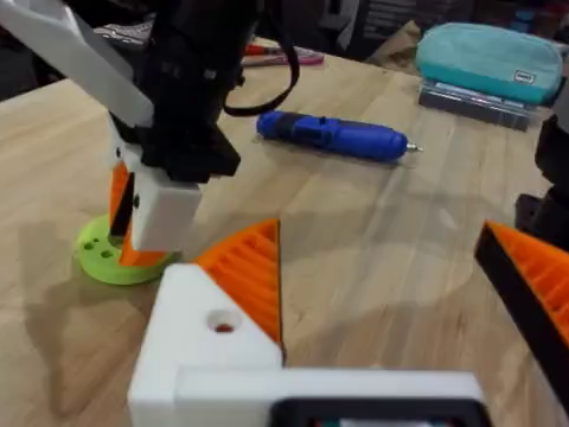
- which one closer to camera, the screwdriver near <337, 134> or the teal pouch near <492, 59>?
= screwdriver
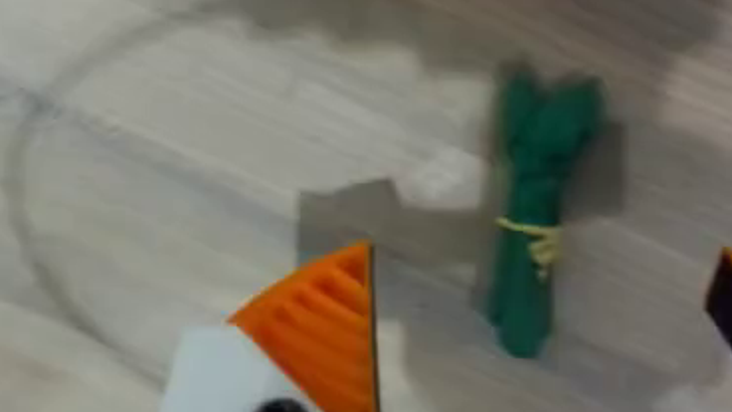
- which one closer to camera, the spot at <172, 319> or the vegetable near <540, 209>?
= vegetable near <540, 209>
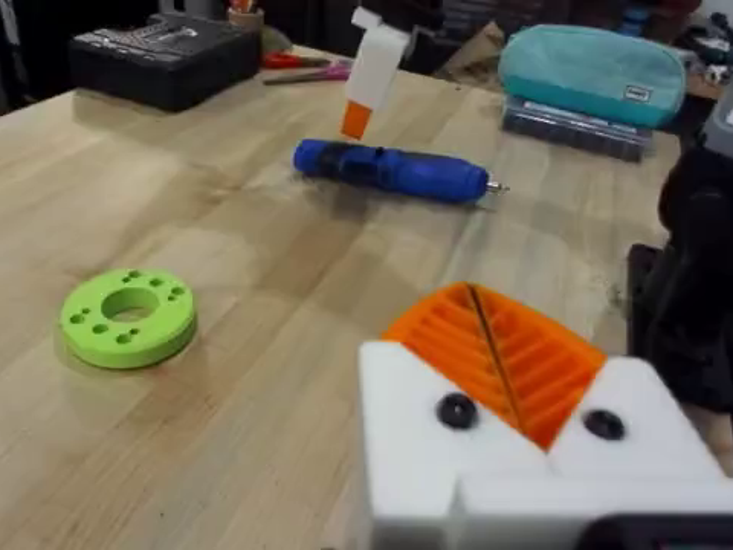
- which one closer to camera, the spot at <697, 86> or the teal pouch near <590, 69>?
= teal pouch near <590, 69>
